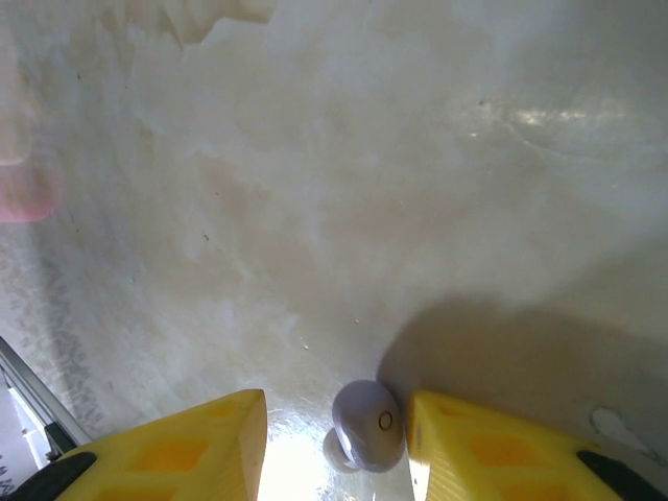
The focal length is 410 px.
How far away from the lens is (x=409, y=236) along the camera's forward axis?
8.3cm

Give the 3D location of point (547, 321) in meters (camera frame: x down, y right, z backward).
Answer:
(0.012, 0.037, -0.071)

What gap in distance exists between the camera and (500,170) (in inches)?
2.68

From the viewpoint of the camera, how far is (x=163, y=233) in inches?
5.88

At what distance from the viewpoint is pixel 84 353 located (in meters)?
0.268

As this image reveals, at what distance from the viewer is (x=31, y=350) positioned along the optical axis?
377 millimetres

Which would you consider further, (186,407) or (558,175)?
(186,407)

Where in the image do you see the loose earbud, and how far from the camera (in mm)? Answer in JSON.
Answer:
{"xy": [367, 424], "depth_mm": 92}

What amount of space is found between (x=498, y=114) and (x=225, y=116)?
7.1 centimetres

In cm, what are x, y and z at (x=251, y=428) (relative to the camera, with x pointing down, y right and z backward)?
(3.4, -1.6, -7.9)

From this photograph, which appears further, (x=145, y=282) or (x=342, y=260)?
(x=145, y=282)

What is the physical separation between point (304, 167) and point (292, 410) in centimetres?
7.7

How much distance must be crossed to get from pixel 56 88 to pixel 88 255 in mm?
80

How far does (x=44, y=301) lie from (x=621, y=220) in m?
0.349

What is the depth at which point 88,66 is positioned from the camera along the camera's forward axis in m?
0.149

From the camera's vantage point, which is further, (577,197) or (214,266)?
(214,266)

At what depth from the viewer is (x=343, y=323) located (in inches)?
4.05

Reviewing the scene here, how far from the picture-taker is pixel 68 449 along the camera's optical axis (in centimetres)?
38.6
